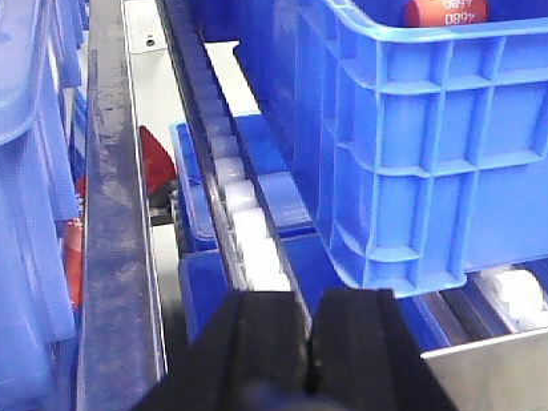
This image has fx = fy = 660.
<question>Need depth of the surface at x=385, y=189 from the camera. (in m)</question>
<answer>0.351 meters</answer>
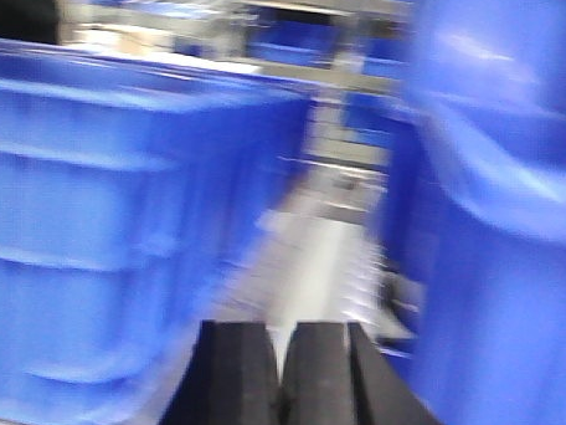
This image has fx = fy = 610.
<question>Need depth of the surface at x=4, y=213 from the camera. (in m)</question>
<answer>0.271 meters</answer>
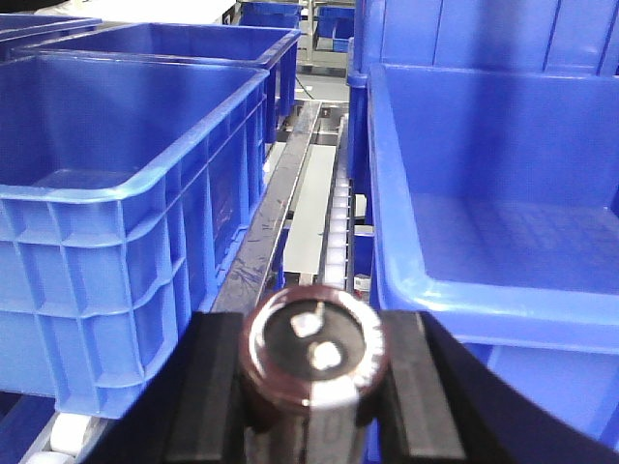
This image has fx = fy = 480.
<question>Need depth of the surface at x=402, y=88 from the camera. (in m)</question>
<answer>0.599 meters</answer>
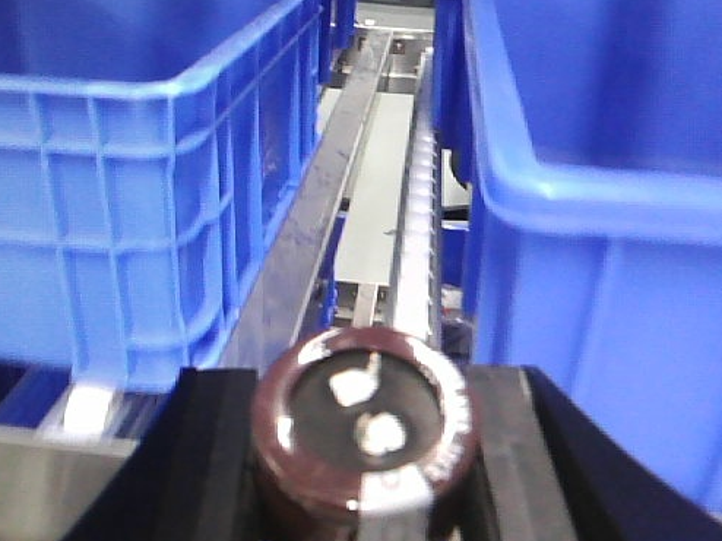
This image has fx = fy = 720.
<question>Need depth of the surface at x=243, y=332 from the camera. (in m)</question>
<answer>0.432 meters</answer>
